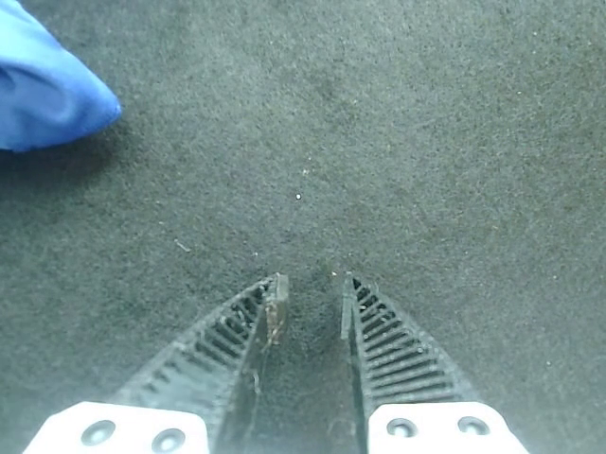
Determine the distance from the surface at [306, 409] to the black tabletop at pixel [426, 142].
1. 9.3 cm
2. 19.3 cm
1.

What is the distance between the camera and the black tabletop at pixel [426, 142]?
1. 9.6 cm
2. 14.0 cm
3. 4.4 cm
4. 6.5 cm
2.

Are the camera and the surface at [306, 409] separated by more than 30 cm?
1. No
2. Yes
1.

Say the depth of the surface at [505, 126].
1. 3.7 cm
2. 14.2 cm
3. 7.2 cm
2.

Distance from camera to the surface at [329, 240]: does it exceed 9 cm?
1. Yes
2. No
1.

